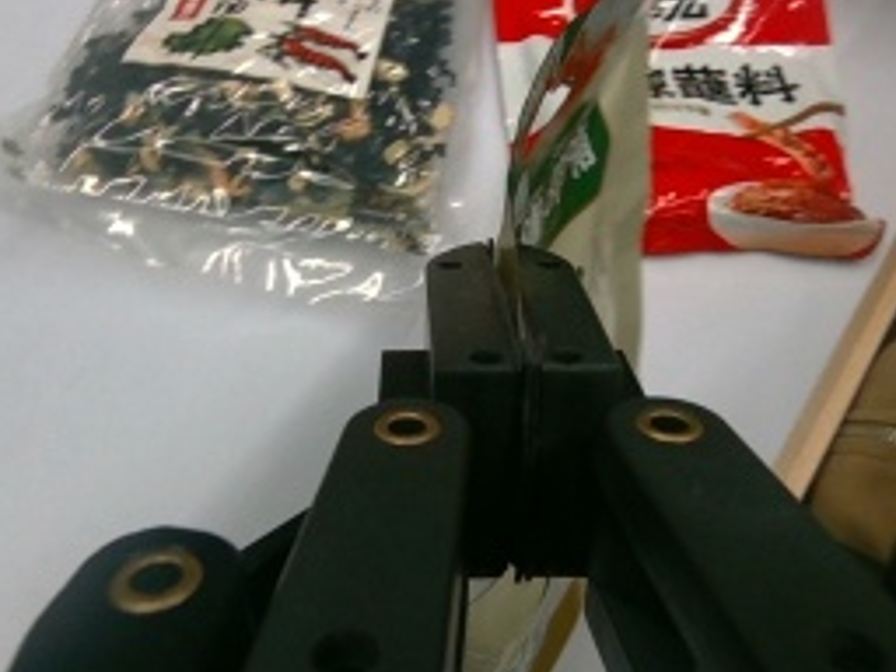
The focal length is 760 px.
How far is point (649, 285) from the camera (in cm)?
29.5
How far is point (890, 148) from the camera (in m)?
0.338
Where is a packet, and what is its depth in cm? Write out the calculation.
Position in the image: (246, 110)
Edges: (33, 110), (453, 110)
Span in pixels = 453 - 33 = 420 px
Actual span ≈ 16.9 cm
Distance = focal length · actual span / span in pixels = 760 · 16.9 / 420 = 30.6 cm
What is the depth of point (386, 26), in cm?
32.7
